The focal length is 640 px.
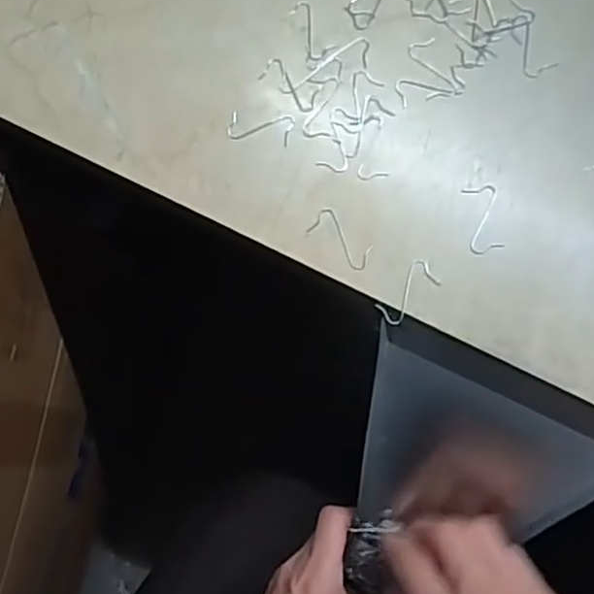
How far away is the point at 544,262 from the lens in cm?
32.6

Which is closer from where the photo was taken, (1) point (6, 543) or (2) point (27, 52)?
(2) point (27, 52)

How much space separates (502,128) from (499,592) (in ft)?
0.766

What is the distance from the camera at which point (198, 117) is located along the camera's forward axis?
0.346m

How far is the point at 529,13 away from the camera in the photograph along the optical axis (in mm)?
354

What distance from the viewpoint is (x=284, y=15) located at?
0.359 metres

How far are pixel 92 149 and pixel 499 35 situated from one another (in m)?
0.226

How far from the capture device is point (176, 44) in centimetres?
35.6

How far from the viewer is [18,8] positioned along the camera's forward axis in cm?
36.3

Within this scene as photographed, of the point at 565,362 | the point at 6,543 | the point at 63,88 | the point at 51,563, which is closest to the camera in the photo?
the point at 565,362

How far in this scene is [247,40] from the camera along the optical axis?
1.169 ft

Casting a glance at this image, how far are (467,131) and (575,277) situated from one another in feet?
0.304

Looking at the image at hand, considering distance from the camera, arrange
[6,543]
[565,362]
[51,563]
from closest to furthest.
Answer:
[565,362] → [6,543] → [51,563]

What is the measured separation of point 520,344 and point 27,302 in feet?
1.065

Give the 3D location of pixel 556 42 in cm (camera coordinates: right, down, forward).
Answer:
(13.7, -13.4, 35.1)

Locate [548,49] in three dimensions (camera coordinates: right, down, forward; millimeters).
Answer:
(133, -131, 350)

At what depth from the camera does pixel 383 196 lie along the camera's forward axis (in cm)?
33.5

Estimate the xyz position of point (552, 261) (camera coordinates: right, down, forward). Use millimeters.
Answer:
(127, -17, 325)

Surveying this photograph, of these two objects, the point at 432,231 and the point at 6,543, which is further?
the point at 6,543

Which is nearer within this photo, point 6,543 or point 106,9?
point 106,9

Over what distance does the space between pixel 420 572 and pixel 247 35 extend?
30.1 centimetres

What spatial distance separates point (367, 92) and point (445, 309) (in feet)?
0.401

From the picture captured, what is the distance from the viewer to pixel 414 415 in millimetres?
367
